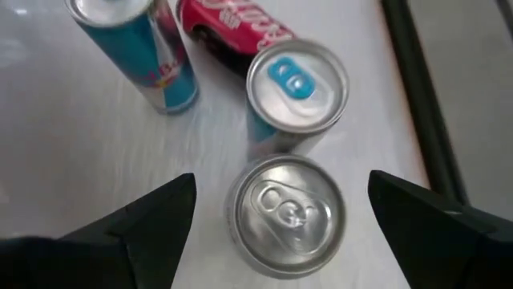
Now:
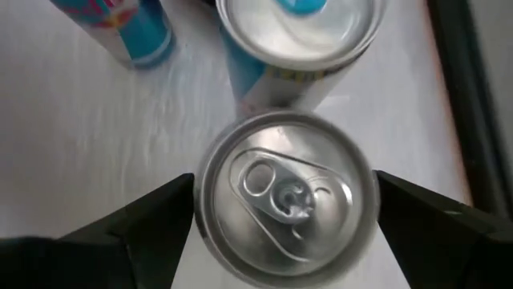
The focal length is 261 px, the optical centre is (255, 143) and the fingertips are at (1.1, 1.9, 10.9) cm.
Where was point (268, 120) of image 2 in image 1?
[276, 162]
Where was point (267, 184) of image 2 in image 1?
[276, 203]
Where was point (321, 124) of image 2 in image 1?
[310, 165]
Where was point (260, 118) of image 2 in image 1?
[270, 160]
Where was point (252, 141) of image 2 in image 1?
[265, 175]
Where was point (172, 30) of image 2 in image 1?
[198, 85]
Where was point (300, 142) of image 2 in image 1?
[297, 176]
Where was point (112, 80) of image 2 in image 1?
[148, 123]
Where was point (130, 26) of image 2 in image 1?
[171, 86]
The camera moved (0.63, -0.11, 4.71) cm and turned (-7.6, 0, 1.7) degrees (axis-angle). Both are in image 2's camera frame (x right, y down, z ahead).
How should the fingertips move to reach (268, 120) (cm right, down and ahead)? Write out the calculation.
In image 1: (276, 162)
Lens distortion: small
Corrected for the turn = (276, 162) rotated by (7.6, 0, -1.7) degrees = (276, 127)
Parallax in x = 276 - 268 = 8 px, too small to triangulate
Depth by eye: about 9.2 cm
Right of the camera = (x - centre x) * depth / focal length = (268 - 255) * 9.2 / 261 = 0.5 cm
Down from the camera = (y - centre y) * depth / focal length = (120 - 143) * 9.2 / 261 = -0.8 cm
From the fingertips = (right, down, depth) - fingertips = (0.5, -0.8, 9.2) - (1.1, 1.9, 10.9) = (-0.6, -2.7, -1.7) cm
If I closed now, would that point be between the fingertips? no
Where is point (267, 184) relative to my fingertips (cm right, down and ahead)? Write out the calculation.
In image 1: (276, 203)
Lens distortion: small
Corrected for the turn = (276, 203) rotated by (7.6, 0, -1.7) degrees = (277, 167)
Parallax in y = 167 - 184 = -17 px
Pixels from centre = 167 - 143 = 24 px
Depth = (focal length * move down - pixels from centre * move ahead) / parallax = (261 * (-0.11) - 24 * 4.71) / (-17) = (-28.71 - 113.04) / (-17) = -141.75 / (-17) = 8.3 cm
Right of the camera = (x - centre x) * depth / focal length = (267 - 255) * 8.3 / 261 = 0.4 cm
Down from the camera = (y - centre y) * depth / focal length = (184 - 143) * 8.3 / 261 = 1.3 cm
From the fingertips = (right, down, depth) - fingertips = (0.4, 1.3, 8.3) - (1.1, 1.9, 10.9) = (-0.7, -0.6, -2.6) cm
If I closed now, would that point be between the fingertips? maybe
